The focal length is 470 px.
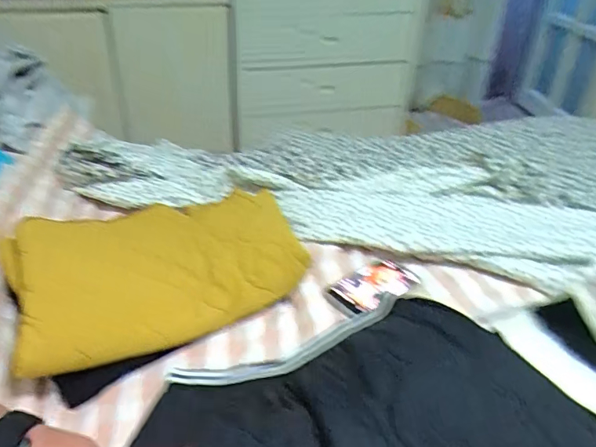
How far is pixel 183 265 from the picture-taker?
707mm

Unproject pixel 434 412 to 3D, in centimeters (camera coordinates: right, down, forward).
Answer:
(12.5, 17.4, 43.7)

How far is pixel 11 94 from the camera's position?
3.944 feet

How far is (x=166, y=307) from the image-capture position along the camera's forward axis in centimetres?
65.1

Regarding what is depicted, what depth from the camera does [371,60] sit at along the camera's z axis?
7.263 feet

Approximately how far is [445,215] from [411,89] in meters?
1.948

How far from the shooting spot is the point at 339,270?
0.811 m

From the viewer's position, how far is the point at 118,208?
0.928 m

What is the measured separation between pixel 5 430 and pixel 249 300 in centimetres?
40.4

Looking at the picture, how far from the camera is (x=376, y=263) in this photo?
83.4 cm

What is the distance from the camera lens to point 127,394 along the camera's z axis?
593 millimetres

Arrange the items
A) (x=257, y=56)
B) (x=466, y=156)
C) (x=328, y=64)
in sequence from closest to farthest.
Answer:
(x=466, y=156)
(x=257, y=56)
(x=328, y=64)

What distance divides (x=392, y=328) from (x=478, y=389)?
0.403ft

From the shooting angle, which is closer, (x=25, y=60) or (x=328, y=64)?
(x=25, y=60)

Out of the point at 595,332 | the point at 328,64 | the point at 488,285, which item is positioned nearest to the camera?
the point at 595,332

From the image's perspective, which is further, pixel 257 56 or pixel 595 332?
pixel 257 56

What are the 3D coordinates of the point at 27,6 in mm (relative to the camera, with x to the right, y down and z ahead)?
(-1376, -1100, 2310)

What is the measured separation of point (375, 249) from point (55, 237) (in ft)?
1.739

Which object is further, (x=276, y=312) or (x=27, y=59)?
(x=27, y=59)

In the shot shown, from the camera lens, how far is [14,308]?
66.4 cm

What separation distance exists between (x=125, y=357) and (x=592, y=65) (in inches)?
102.48

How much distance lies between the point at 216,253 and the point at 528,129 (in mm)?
1097

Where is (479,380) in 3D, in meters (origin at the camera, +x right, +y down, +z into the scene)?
(0.173, 0.150, 0.455)
